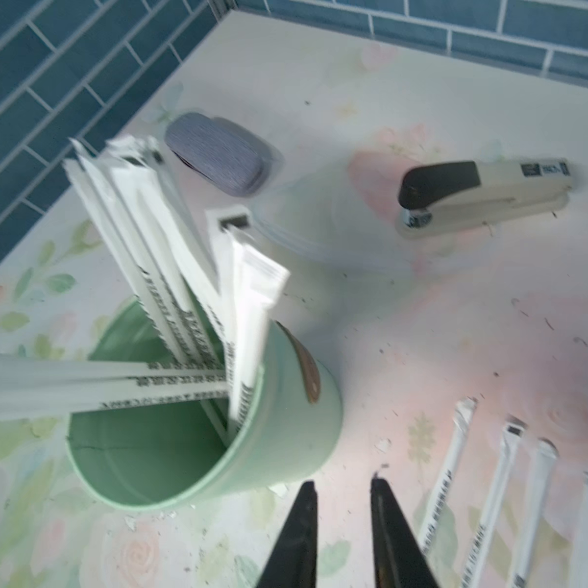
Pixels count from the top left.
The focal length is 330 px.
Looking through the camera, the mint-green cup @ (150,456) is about 8 in away.
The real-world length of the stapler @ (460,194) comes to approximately 6 in.
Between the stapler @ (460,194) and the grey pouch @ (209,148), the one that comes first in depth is the stapler.
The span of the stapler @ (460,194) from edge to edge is 2 in.
